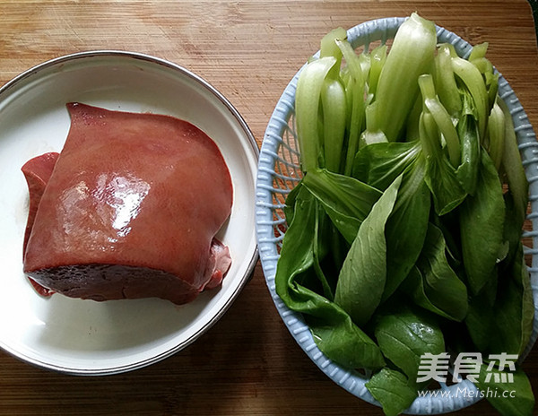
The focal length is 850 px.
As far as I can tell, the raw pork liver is 0.587m from the camera.
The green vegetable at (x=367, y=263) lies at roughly 0.524m from the camera.
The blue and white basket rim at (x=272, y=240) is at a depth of 0.573m.
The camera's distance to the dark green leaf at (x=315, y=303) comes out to 0.547m.
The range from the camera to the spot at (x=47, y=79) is 0.663m.
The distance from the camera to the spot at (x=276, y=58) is 0.680m.
